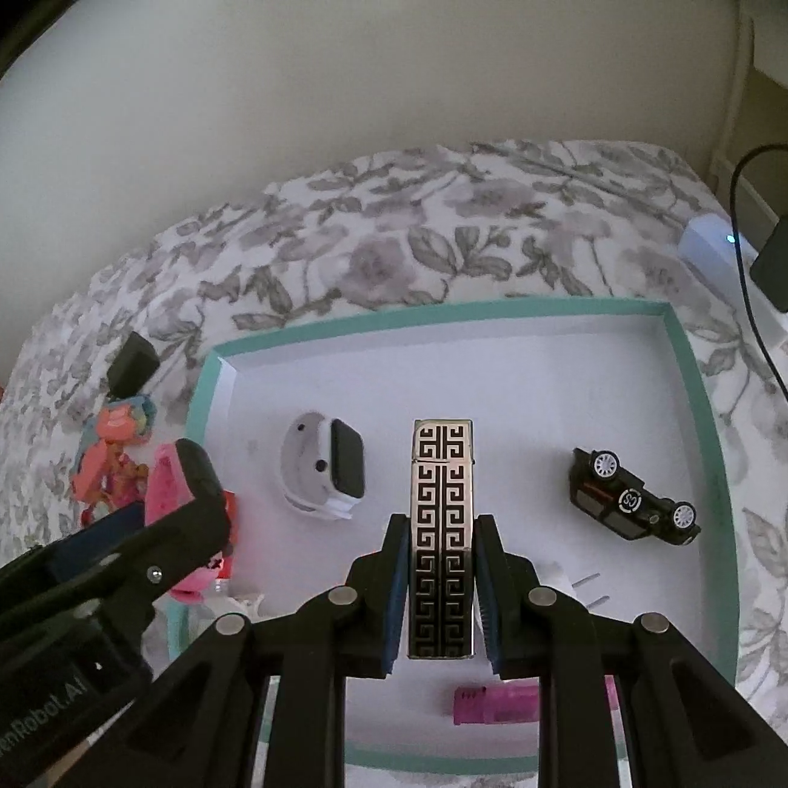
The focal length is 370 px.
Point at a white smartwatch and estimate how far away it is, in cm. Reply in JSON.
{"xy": [320, 460], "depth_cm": 16.6}
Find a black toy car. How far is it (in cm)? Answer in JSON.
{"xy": [604, 488], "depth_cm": 14.8}
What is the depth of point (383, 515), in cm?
18.8
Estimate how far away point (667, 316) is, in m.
0.182
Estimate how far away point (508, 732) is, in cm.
13.6
